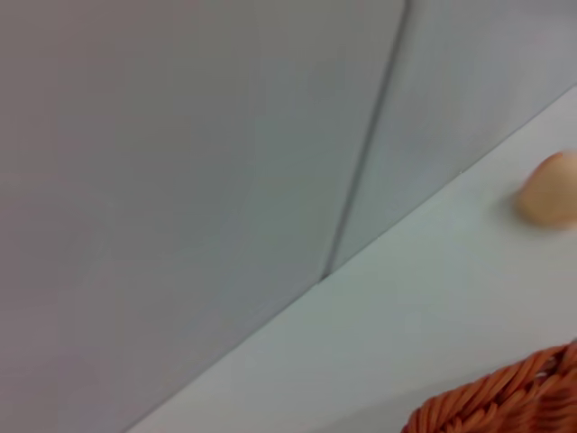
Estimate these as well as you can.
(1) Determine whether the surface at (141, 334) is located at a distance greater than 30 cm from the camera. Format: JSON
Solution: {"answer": false}
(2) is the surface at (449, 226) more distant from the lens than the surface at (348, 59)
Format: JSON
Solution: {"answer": true}
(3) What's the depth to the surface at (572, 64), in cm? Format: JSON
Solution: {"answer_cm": 53.3}
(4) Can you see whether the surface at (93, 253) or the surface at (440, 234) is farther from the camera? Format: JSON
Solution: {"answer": "surface at (440, 234)"}
